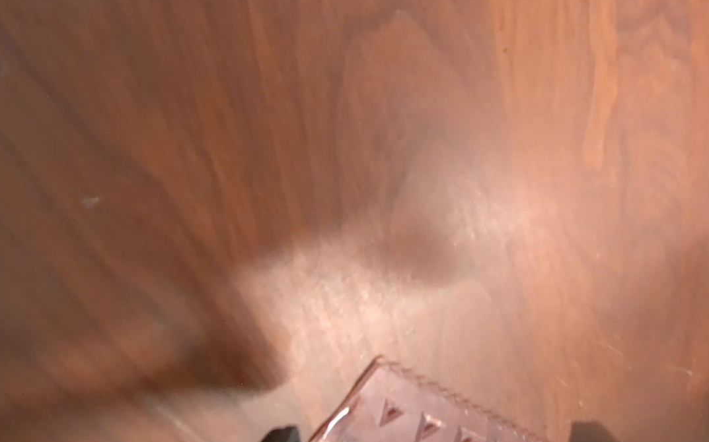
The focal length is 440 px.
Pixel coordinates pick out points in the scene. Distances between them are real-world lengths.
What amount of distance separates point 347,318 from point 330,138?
0.141 ft

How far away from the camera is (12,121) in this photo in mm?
82

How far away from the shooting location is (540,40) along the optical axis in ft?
0.308

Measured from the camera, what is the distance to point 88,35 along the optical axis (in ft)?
0.259

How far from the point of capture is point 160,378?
0.108 meters

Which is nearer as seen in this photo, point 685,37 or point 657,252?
point 685,37

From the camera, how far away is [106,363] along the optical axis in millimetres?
104

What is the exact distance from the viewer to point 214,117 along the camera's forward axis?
0.288ft

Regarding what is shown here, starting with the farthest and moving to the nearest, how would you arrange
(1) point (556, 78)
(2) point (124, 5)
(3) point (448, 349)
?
(3) point (448, 349)
(1) point (556, 78)
(2) point (124, 5)

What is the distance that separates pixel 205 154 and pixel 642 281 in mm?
134

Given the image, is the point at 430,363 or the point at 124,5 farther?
the point at 430,363

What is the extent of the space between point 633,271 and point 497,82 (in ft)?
0.267

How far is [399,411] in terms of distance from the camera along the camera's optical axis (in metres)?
0.130

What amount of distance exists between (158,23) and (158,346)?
2.41 inches

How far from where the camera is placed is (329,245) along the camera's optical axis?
0.104m

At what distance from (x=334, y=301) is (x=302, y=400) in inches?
1.08

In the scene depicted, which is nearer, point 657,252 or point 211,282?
point 211,282

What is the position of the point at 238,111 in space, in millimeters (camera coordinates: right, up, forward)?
(-21, 19, 88)

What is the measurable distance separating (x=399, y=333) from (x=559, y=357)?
6.0cm

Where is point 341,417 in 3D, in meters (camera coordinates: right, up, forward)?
(-0.002, -0.049, 0.125)

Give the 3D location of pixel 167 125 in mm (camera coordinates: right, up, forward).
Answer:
(-32, 16, 87)

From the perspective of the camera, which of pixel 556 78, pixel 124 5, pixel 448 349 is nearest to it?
pixel 124 5

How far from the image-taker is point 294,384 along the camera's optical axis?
0.385 feet
